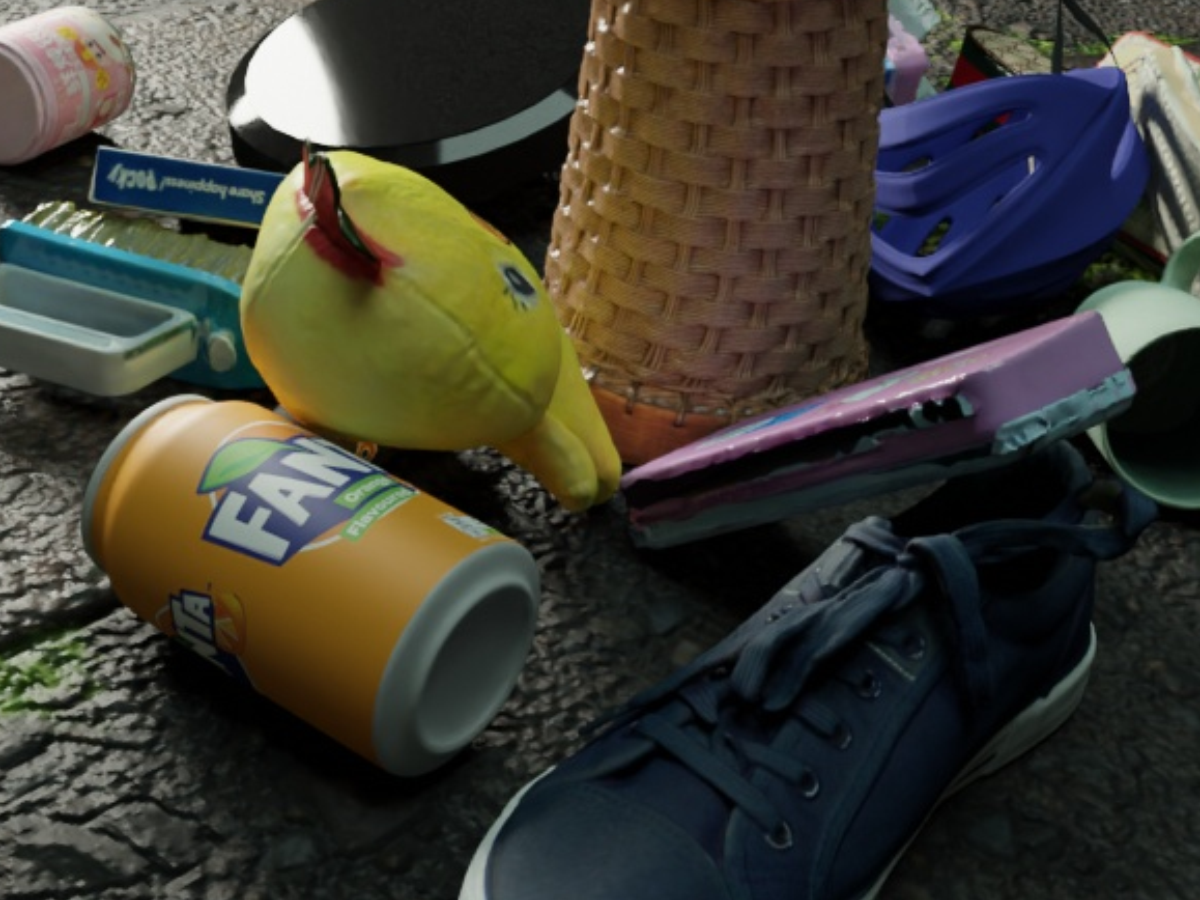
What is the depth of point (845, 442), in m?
0.656
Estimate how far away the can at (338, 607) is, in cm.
61.9
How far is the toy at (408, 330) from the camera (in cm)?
69.5
